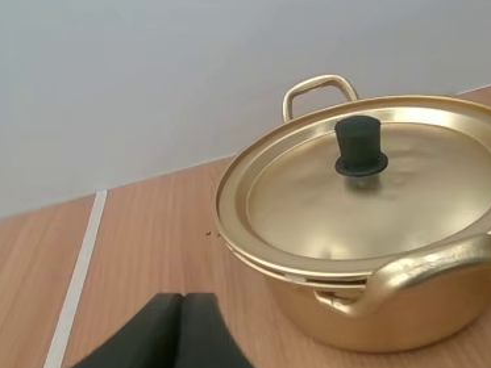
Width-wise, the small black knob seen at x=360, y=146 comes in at 2.0cm.
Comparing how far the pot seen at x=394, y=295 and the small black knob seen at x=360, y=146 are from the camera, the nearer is the pot.
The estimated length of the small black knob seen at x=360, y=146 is 3.2cm.
